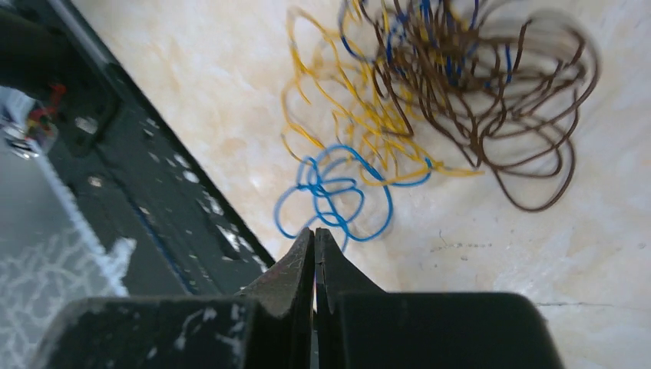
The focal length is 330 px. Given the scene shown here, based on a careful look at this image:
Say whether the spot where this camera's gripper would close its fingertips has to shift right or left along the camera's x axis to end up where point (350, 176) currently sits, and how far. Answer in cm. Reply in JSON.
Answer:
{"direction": "right", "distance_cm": 2.0}

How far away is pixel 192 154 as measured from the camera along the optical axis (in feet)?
0.85

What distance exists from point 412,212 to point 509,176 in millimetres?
55

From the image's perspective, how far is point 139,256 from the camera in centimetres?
26.9

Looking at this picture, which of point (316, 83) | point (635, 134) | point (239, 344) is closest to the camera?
point (239, 344)

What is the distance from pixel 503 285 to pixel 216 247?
190 millimetres

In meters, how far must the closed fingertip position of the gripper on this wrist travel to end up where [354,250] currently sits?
0.07

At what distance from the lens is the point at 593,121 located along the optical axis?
16.3cm

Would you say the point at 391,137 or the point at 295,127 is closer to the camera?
the point at 391,137

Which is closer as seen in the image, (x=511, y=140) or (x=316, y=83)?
(x=511, y=140)

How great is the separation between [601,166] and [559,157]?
18mm

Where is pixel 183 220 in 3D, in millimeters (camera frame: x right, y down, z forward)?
(-111, 26, 258)

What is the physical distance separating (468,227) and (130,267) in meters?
0.26

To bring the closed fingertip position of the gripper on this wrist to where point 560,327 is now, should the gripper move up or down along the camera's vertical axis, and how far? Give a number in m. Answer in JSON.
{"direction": "down", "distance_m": 0.051}

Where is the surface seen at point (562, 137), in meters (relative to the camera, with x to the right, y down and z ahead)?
(0.120, -0.025, 0.167)

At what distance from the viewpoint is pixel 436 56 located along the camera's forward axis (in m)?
0.16

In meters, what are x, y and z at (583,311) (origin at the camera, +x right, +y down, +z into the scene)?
(0.128, 0.062, 0.163)

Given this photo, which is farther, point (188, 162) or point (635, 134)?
point (188, 162)

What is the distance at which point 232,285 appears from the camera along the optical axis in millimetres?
239

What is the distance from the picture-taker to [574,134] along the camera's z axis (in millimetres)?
165

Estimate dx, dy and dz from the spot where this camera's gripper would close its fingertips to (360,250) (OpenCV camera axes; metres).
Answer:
(0.025, 0.019, 0.057)

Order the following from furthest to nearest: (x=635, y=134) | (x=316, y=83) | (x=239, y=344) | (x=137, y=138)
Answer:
(x=137, y=138) → (x=316, y=83) → (x=635, y=134) → (x=239, y=344)

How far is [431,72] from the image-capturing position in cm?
15.7

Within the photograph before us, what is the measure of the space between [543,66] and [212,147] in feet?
0.71

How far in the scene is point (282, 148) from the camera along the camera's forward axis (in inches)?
8.99

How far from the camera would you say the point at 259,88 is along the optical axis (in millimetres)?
237

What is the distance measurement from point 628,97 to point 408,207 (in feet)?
0.39
